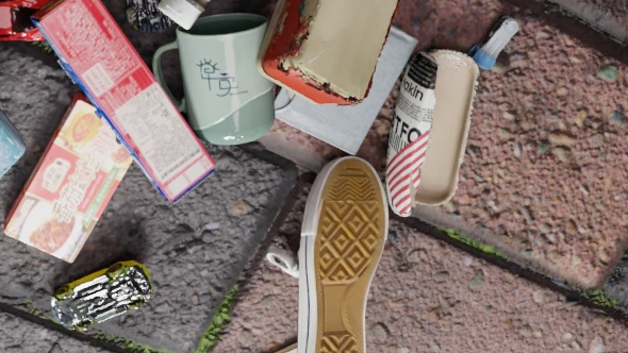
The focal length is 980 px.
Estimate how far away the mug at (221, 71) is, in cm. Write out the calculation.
Edge pixels: (216, 14), (216, 145)
Physical size ~ 12.1 cm
Size in pixels = 145 - 14 = 131 px
Distance = focal length * physical size / size in pixels = 980 * 12.1 / 131 = 90.5 cm
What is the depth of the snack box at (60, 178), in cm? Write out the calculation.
Edge pixels: (96, 110), (21, 243)
Physical size ~ 14.5 cm
Size in pixels = sqrt((96 - 21)**2 + (243 - 110)**2) = 153 px
Distance = focal length * physical size / size in pixels = 980 * 14.5 / 153 = 92.9 cm
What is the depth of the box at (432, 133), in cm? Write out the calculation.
Edge pixels: (439, 49), (408, 215)
Physical size ~ 16.4 cm
Size in pixels = sqrt((439 - 408)**2 + (215 - 49)**2) = 169 px
Distance = focal length * physical size / size in pixels = 980 * 16.4 / 169 = 95.1 cm
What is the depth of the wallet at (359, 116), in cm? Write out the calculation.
Edge pixels: (396, 27), (331, 146)
Physical size ~ 12.9 cm
Size in pixels = sqrt((396 - 331)**2 + (146 - 27)**2) = 136 px
Distance = focal length * physical size / size in pixels = 980 * 12.9 / 136 = 93.0 cm
